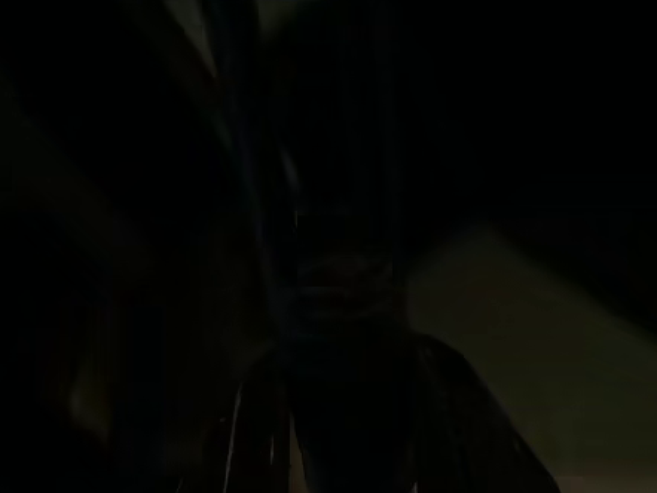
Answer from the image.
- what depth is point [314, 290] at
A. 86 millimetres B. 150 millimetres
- A
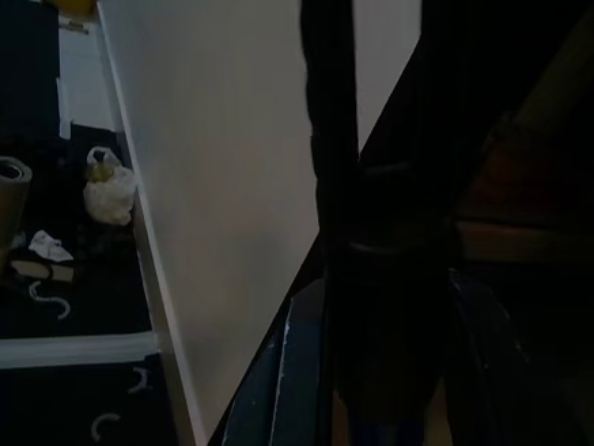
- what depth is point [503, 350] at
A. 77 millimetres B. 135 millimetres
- A
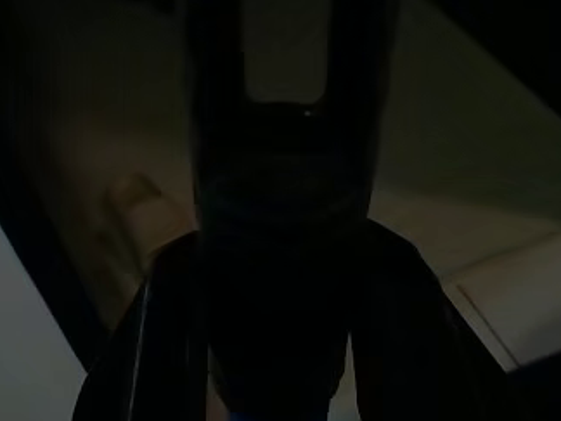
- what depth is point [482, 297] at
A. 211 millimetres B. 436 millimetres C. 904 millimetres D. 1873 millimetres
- C
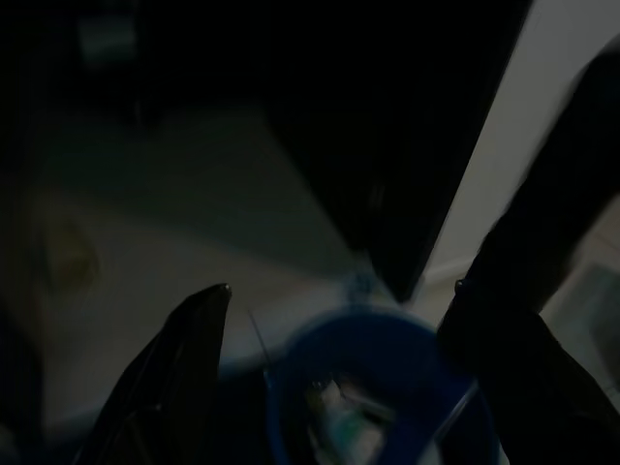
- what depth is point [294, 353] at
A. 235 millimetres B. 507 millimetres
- B
